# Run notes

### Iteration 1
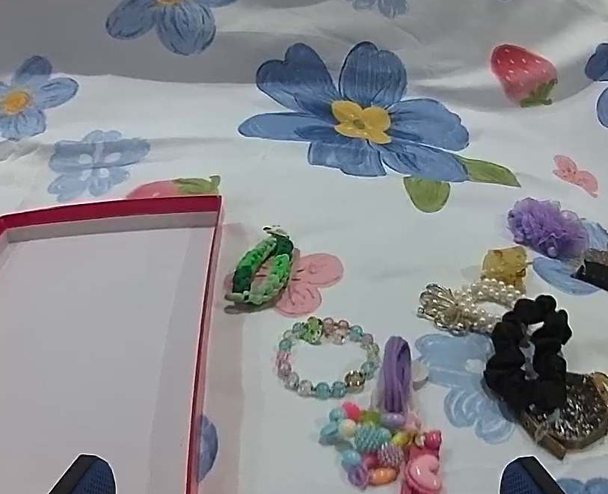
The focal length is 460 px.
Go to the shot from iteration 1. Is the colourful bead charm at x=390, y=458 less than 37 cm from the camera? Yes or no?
Yes

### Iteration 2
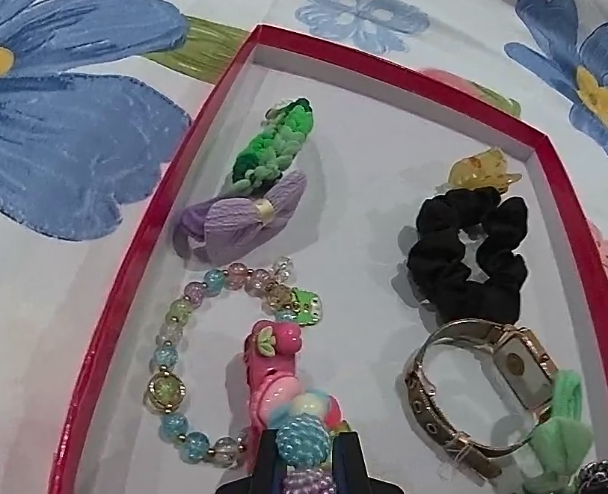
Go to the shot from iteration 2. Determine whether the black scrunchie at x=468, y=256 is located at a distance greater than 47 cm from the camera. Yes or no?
No
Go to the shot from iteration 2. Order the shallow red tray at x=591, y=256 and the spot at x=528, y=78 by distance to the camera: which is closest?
shallow red tray at x=591, y=256
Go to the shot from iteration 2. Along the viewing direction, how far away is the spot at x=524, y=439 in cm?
15.5
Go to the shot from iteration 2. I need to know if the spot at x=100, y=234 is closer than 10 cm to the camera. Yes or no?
No
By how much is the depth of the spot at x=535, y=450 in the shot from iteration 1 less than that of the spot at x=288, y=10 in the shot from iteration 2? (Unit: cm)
10.8
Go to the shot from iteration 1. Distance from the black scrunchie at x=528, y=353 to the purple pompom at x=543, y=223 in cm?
17.7
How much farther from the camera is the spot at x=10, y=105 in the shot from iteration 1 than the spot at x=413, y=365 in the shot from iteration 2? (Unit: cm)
30.5
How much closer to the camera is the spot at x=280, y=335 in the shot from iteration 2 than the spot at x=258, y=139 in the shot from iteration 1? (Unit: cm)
34.8
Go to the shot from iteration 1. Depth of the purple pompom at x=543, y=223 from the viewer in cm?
40.3
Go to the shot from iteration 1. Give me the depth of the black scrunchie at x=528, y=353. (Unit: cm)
27.7
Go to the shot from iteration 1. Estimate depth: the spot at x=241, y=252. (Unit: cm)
35.7
